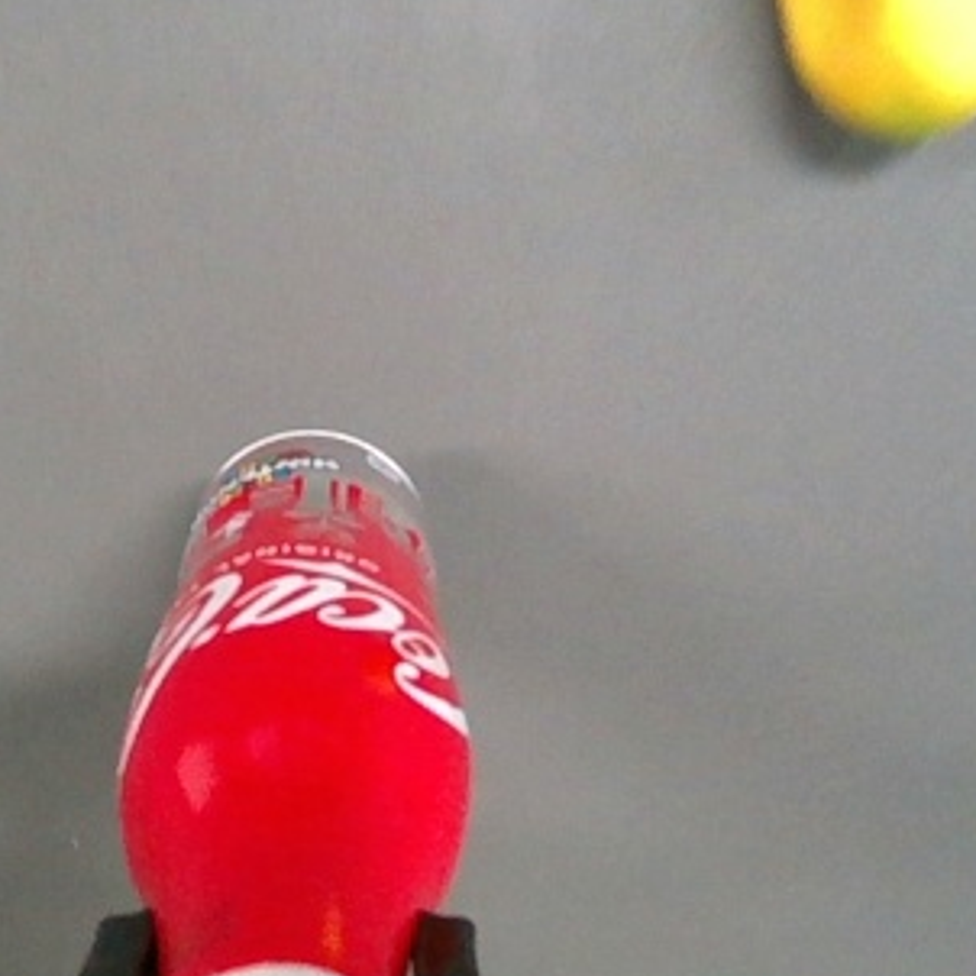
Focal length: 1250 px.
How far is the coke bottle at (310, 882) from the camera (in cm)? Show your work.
True size ≈ 3.9 cm
Endpoints: (137, 882), (447, 882)
Size in pixels = 447 − 137 = 310 px
Distance from the camera = focal length × true size ÷ size in pixels = 1250 × 3.9 ÷ 310 = 15.7 cm
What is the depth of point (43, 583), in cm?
32.5
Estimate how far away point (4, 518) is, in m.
0.320
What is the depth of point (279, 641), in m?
0.172
